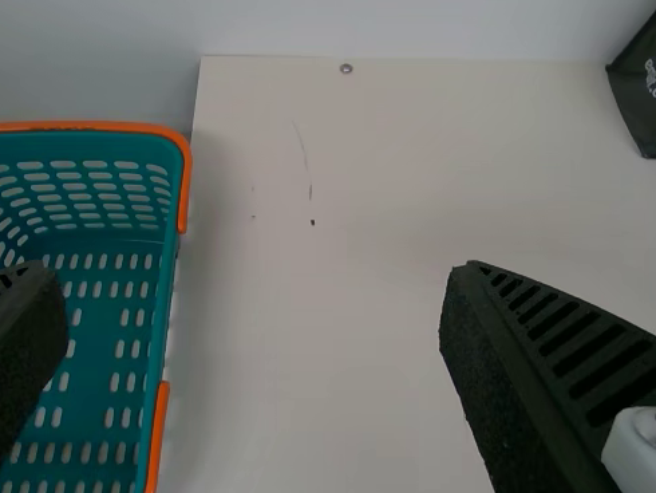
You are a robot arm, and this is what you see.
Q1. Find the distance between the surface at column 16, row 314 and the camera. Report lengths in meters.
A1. 0.09 meters.

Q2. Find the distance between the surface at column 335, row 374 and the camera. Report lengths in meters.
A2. 0.44 meters.

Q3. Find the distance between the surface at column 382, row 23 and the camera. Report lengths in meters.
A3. 0.57 meters.

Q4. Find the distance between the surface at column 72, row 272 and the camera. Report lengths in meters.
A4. 0.61 meters.

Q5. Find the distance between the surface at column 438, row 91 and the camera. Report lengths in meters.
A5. 0.59 meters.

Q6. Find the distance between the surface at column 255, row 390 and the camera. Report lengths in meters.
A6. 0.43 meters.

